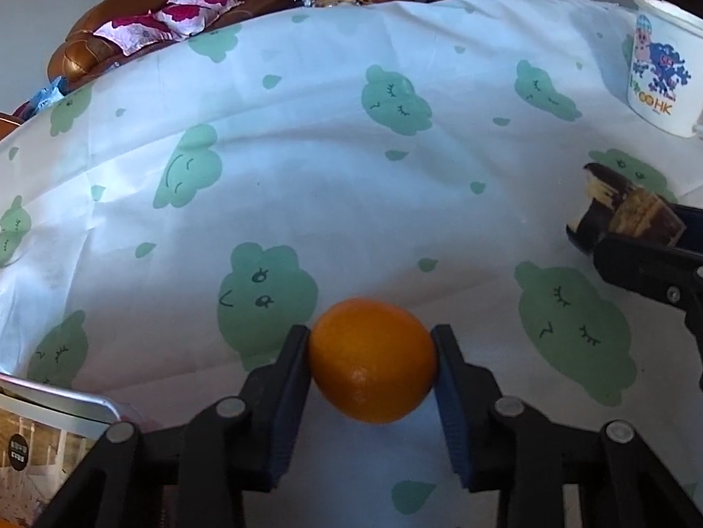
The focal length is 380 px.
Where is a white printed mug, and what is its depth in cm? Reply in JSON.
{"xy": [657, 72], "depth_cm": 20.4}
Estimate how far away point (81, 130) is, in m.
0.215
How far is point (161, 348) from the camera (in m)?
0.139
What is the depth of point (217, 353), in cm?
13.7
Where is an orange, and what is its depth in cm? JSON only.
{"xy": [372, 357], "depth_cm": 9.6}
